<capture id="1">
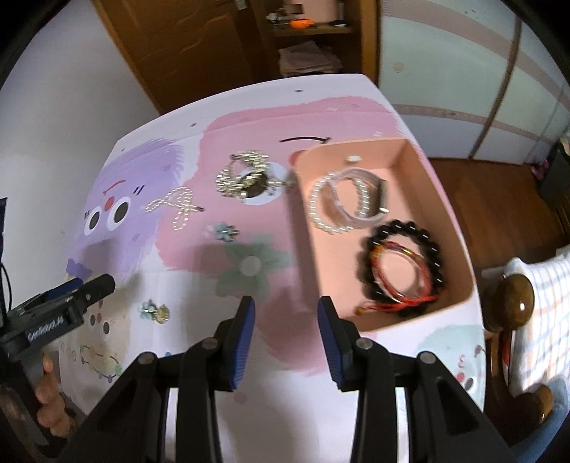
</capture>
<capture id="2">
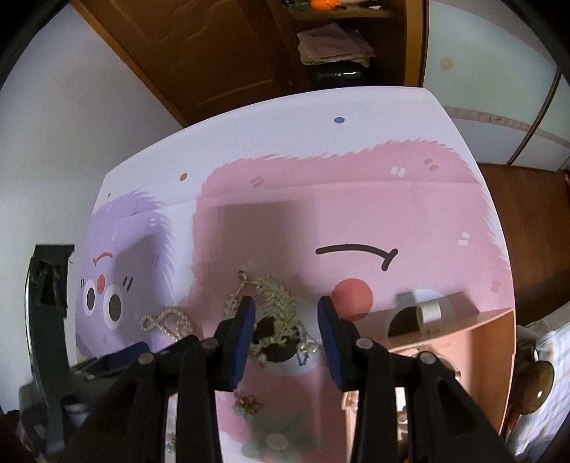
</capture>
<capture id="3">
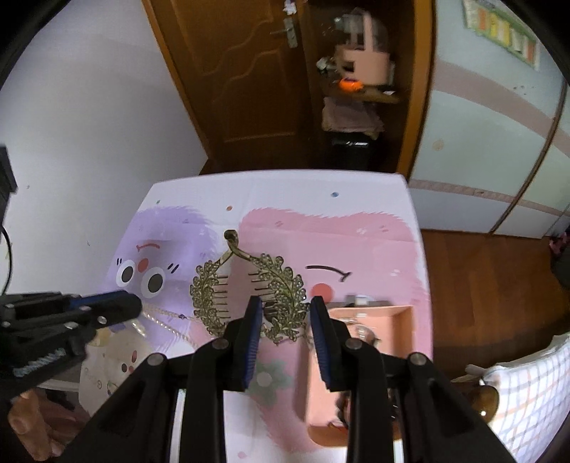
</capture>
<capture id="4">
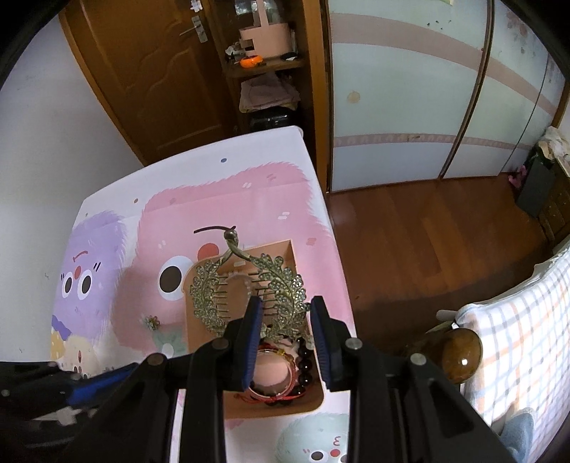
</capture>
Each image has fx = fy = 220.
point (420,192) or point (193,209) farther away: Point (420,192).
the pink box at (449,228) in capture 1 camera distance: 15.4cm.
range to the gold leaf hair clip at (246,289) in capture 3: 33.6cm.
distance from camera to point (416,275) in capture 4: 88.6cm.
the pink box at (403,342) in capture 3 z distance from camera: 24.3cm.
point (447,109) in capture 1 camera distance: 67.3cm.
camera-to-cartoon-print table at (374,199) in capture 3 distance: 39.4cm.
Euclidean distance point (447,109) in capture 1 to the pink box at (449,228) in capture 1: 104.2cm.
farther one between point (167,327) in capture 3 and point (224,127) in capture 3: Point (224,127) in capture 3.
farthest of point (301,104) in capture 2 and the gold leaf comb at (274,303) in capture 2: Point (301,104) in capture 2.
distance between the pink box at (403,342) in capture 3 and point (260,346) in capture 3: 19.8cm.
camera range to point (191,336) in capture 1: 19.4cm.
